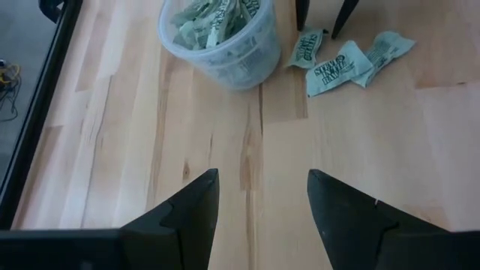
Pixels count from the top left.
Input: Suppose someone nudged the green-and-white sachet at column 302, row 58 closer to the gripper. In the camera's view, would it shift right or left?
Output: left
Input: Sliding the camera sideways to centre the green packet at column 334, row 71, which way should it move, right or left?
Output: right
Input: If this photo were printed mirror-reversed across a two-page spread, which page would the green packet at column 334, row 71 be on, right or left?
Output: left
